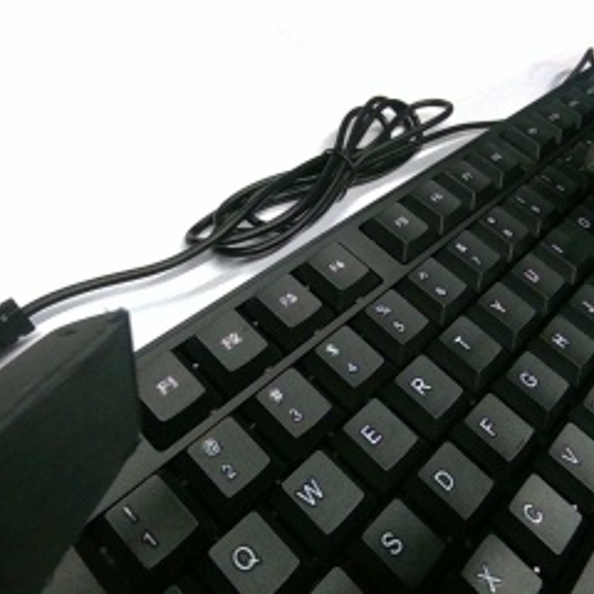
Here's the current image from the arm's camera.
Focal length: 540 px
Does the coil seen at (340, 174) lie closer to the camera than the keys seen at (414, 409), or farther from it?
=> farther
To land on the keys seen at (414, 409), should the coil seen at (340, 174) move up or down on screen?
=> down
Would moving the keys seen at (414, 409) left or right bring it to the horizontal centre of the image?
=> left
